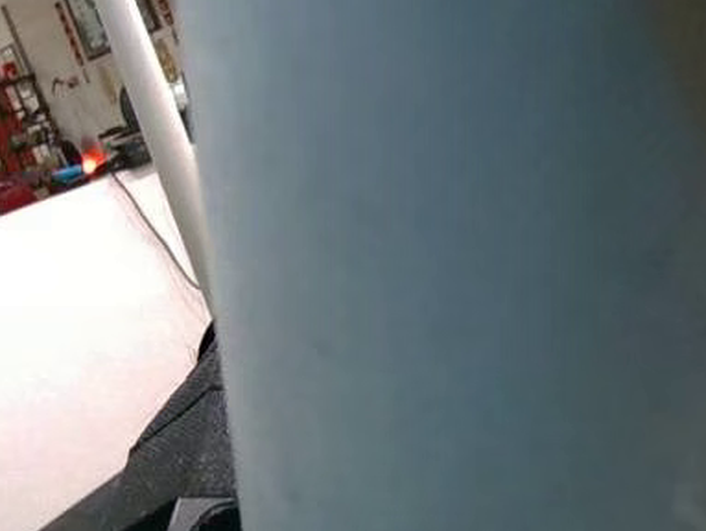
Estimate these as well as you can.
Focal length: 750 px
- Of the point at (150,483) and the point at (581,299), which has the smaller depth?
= point at (581,299)
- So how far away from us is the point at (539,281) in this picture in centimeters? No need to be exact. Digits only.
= 5
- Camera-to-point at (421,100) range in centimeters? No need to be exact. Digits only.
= 4
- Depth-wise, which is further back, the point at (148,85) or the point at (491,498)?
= point at (148,85)
